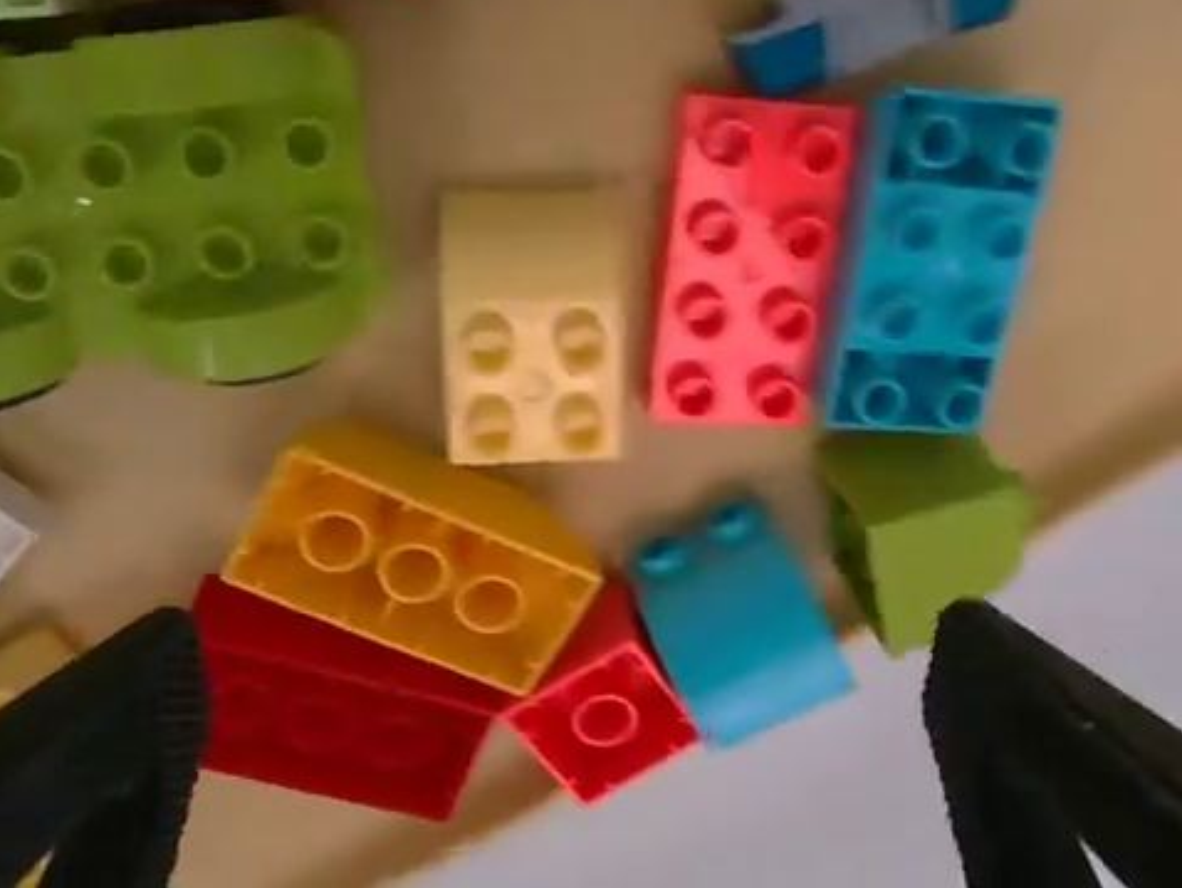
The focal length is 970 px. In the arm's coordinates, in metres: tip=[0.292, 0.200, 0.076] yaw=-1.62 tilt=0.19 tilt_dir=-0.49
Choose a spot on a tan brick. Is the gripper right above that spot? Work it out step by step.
Tan brick: at (532, 327)
Spot straight below the gripper: (535, 372)
Error right in the image ≈ 0.000 m
Error up in the image ≈ 0.008 m
Image right, in the arm's axes = (cos(yaw), sin(yaw)) = (cos(-1.62), sin(-1.62)) = (-0.049, -0.999)
Image up, in the arm's axes = (-sin(yaw), cos(yaw)) = (0.999, -0.049)
Move = error right × image right + error up × image up = 0.000 × (-0.049, -0.999) + 0.008 × (0.999, -0.049) = (0.008, 0.000) m
Goal = tip + move = (0.292, 0.200) + (0.008, 0.000) = (0.300, 0.200) m
Length of the move = √(0.008² + 0.000²) = 0.008 m
Lined up (within 0.02 m)? 0.008 < 0.02, so yes
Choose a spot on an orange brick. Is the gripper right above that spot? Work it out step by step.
Orange brick: at (414, 557)
Spot straight below the gripper: (535, 372)
Error right in the image ≈ -0.025 m
Error up in the image ≈ -0.041 m
Image right, in the arm's axes = (cos(yaw), sin(yaw)) = (cos(-1.62), sin(-1.62)) = (-0.049, -0.999)
Image up, in the arm's axes = (-sin(yaw), cos(yaw)) = (0.999, -0.049)
Move = error right × image right + error up × image up = -0.025 × (-0.049, -0.999) + (-0.041) × (0.999, -0.049) = (-0.040, 0.027) m
Goal = tip + move = (0.292, 0.200) + (-0.040, 0.027) = (0.252, 0.227) m
Length of the move = √((-0.040)² + 0.027²) = 0.048 m
Lined up (within 0.02 m)? 0.048 ≥ 0.02, so no
